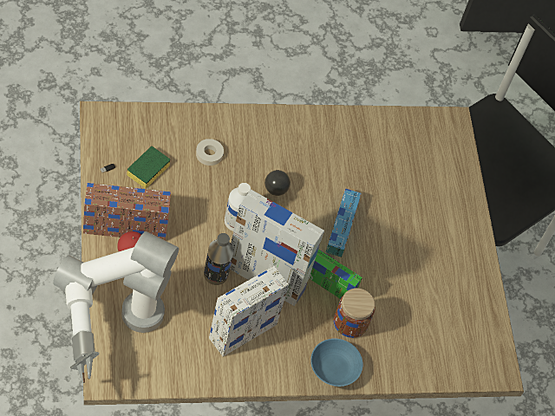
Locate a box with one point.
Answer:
(274, 243)

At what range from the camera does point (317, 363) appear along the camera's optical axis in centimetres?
337.0

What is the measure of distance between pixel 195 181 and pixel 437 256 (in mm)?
652

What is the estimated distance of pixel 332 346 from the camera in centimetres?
339.2

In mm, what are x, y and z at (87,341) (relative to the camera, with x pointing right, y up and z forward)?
(-427, -299, 3137)

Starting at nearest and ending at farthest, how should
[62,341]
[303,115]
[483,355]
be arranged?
1. [483,355]
2. [303,115]
3. [62,341]

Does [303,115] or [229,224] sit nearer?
[229,224]

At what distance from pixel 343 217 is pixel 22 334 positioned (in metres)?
1.29

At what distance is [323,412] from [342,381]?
1.03 m

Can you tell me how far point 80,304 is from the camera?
10.443 ft

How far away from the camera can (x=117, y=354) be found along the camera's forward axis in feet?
10.89

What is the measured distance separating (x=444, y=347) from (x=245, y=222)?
0.60 meters

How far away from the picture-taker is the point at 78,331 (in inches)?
124.09

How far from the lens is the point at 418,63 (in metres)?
5.16

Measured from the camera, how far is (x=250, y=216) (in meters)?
3.26

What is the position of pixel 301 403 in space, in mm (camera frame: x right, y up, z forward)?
(74, -610, 4361)

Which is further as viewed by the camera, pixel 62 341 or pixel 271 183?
pixel 62 341

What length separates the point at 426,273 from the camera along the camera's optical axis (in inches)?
140.20
